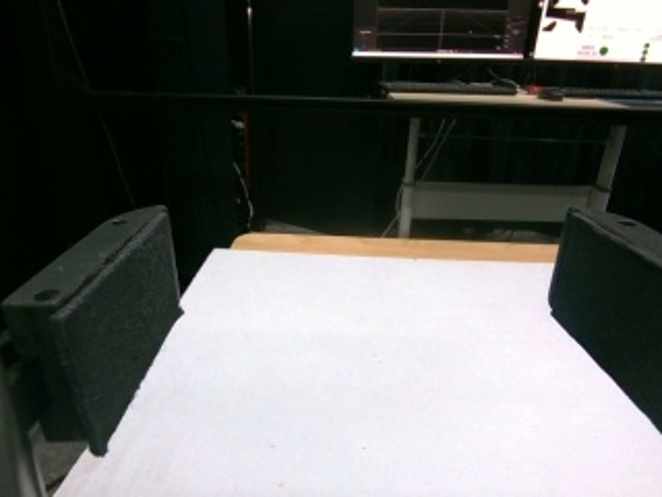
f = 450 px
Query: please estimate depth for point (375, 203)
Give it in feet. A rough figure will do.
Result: 7
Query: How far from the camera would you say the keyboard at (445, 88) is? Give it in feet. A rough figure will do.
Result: 5
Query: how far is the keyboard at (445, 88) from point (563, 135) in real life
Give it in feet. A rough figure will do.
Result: 3
